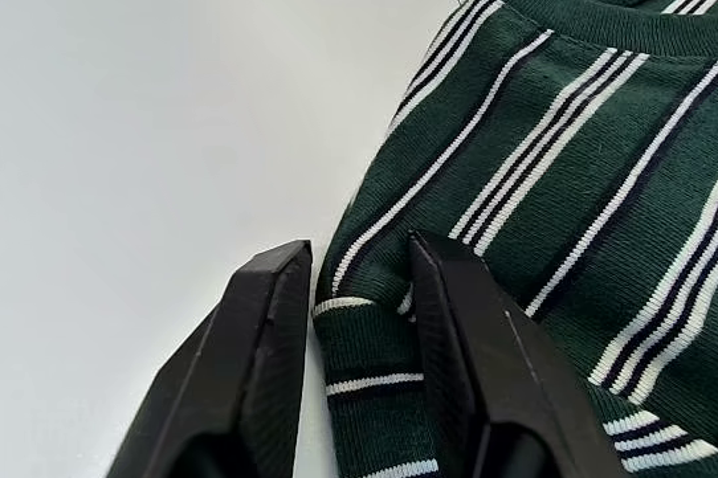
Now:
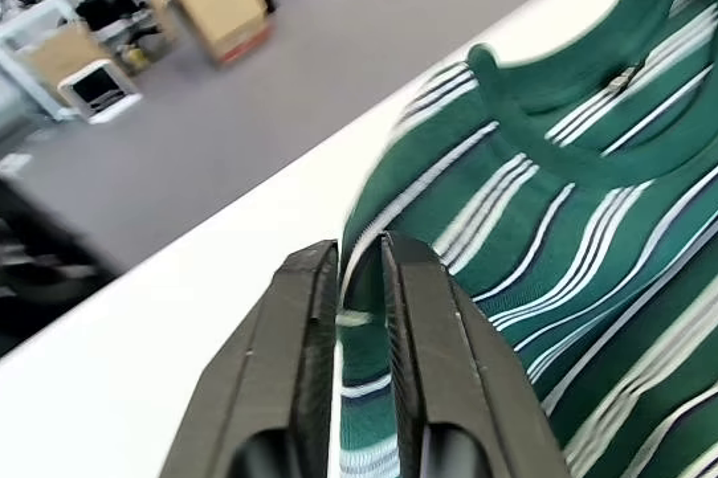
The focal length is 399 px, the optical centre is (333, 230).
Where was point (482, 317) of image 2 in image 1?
on the gripper
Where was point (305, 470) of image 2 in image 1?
on the gripper
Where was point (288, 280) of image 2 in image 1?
on the gripper
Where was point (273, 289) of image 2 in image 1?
on the gripper
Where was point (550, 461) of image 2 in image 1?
on the gripper
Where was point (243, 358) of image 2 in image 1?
on the gripper
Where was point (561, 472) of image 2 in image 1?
on the gripper
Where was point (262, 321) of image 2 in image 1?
on the gripper
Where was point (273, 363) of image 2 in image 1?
on the gripper
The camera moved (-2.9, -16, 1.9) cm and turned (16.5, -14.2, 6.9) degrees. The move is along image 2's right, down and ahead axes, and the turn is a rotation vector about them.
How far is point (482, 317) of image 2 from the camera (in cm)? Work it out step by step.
In image 1: it moves with the camera, so can't triangulate
Depth by eye ≈ 6.8 cm
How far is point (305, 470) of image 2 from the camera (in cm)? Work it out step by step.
In image 1: it moves with the camera, so can't triangulate
Depth by eye ≈ 5.7 cm
